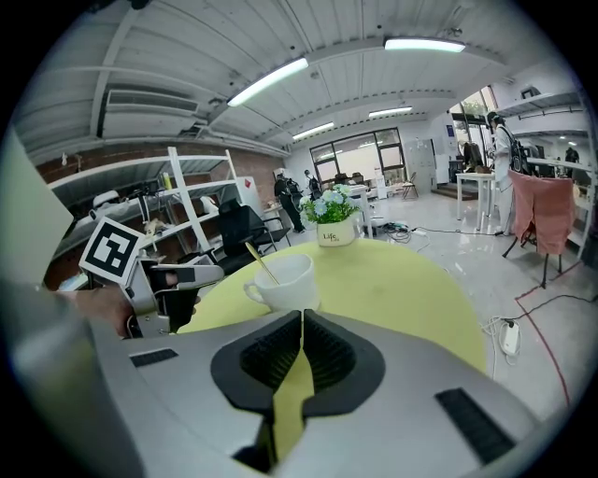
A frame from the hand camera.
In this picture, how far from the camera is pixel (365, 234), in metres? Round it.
Looks like 2.33 metres.
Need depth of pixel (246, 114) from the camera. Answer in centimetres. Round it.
Its depth is about 241 centimetres.
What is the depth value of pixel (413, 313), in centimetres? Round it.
Maybe 18 centimetres.
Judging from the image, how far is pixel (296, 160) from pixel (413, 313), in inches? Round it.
Roughly 247 inches.
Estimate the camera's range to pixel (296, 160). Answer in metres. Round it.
About 5.39 metres.
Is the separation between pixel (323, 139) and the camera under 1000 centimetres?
yep
